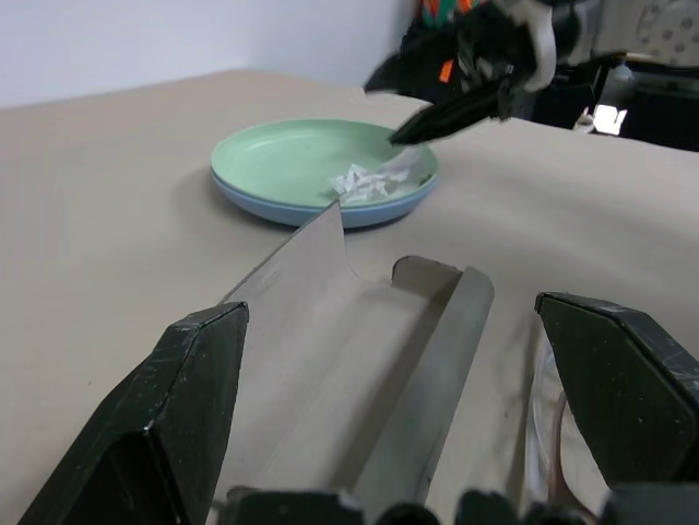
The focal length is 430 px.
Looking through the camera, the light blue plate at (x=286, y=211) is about 270 mm away.
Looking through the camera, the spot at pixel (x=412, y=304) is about 217 mm away.
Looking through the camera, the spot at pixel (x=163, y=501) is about 61 mm away.
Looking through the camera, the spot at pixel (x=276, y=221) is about 283 mm away.
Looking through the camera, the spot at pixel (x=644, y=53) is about 267 mm away.
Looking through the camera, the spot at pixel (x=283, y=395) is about 169 mm away.
